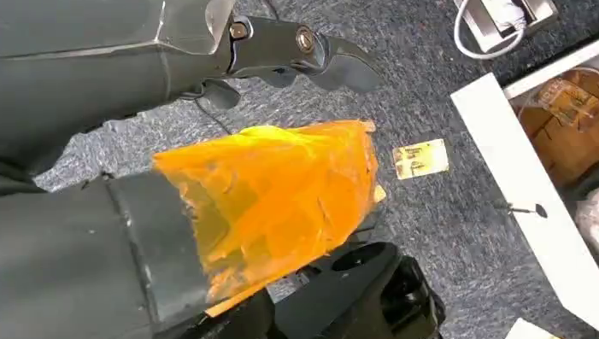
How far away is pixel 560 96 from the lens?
0.554 metres

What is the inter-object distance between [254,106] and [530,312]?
1.899ft

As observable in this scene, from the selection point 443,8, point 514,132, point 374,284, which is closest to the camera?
point 374,284

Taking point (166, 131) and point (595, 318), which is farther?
point (166, 131)

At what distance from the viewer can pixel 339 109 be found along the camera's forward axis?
0.626 m

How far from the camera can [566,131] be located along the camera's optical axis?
0.553 m

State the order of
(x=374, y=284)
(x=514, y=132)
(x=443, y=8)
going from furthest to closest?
(x=443, y=8) > (x=514, y=132) > (x=374, y=284)

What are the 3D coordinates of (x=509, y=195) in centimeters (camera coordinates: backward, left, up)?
(-57.6, -32.7, -4.1)

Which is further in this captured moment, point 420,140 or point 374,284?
point 420,140

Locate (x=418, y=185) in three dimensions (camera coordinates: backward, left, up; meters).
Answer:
(-0.616, -0.197, -0.027)

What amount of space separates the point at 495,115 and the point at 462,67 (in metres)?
0.135

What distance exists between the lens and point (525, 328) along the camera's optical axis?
60.8cm

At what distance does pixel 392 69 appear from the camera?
612mm

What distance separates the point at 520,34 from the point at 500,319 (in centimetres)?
45.6

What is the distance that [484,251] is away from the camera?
609 mm

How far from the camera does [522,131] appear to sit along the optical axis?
1.485 feet

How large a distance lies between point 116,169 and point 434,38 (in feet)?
2.005

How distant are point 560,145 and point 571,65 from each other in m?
0.139

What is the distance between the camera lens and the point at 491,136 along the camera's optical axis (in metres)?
0.535

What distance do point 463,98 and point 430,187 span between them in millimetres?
150

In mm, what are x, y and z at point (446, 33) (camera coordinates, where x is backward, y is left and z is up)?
(-598, -236, 219)

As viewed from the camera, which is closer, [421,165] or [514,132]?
[514,132]

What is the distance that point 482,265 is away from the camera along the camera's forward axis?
61.1 centimetres
